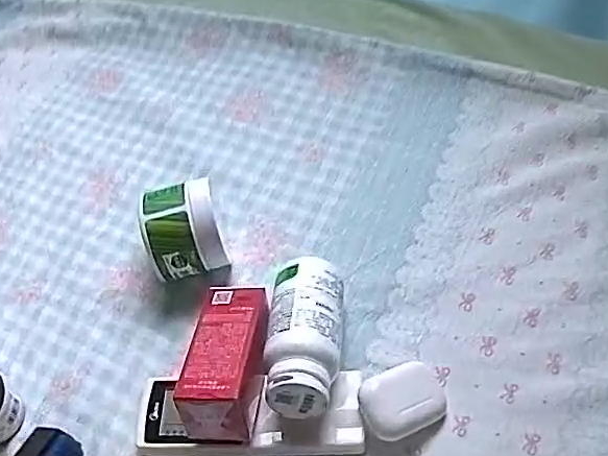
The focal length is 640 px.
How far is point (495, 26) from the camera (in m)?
0.65
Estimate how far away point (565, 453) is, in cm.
39.2
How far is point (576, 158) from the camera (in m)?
0.53
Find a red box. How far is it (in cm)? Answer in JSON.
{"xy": [215, 394], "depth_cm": 36.6}
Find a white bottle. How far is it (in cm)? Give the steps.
Location: (308, 295)
Opposite edges: (267, 335), (341, 340)
Size in pixels = sqrt((341 - 267)^2 + (340 - 335)^2) = 74 px
Physical size: about 4.6 cm
Depth = focal length * physical size / size in pixels = 640 * 4.6 / 74 = 39.8 cm
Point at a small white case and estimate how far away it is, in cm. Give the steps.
Location: (400, 399)
Opposite edges: (390, 368), (413, 432)
Size in pixels = sqrt((413 - 390)^2 + (432 - 368)^2) = 68 px
Physical size: about 4.4 cm
Depth = focal length * physical size / size in pixels = 640 * 4.4 / 68 = 41.4 cm
